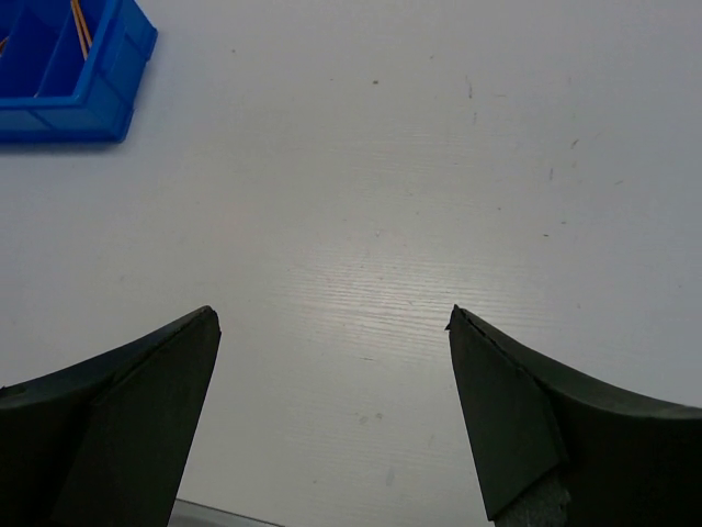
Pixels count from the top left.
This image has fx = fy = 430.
How far back from the lens is pixel column 145, row 505? Give it in millimeters. Digits only.
=> 97
pixel column 65, row 167 or pixel column 208, row 429 nearer to camera
=> pixel column 208, row 429
Tell me how far into the scene pixel column 546, row 34 sits, measured from the camera. Give it in millimeters. Digits only.
=> 484
Distance of pixel column 177, row 378 from the lens? Give it in millimeters. Digits only.
=> 114
